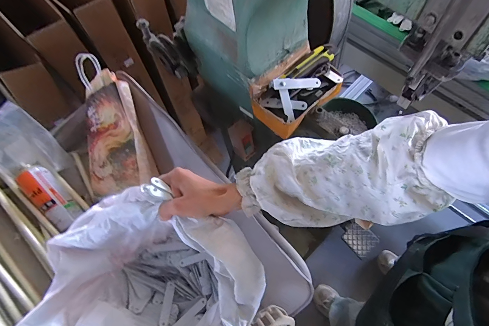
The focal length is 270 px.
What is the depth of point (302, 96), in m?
0.530
